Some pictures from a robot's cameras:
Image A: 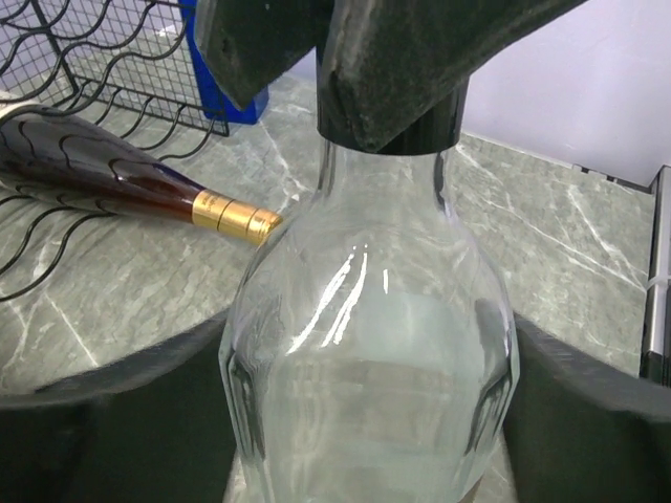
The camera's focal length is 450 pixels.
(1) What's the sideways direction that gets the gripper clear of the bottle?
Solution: right
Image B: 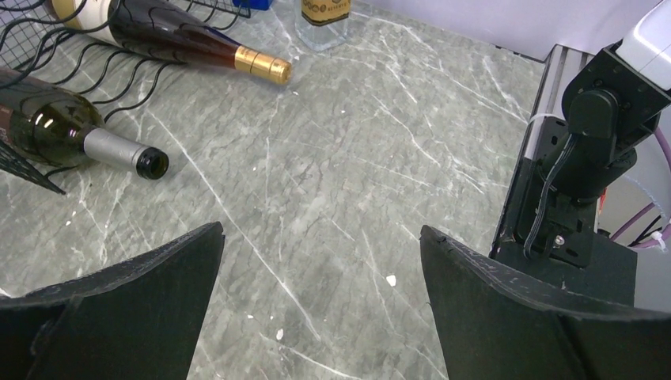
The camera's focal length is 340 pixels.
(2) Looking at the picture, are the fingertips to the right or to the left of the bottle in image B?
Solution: right
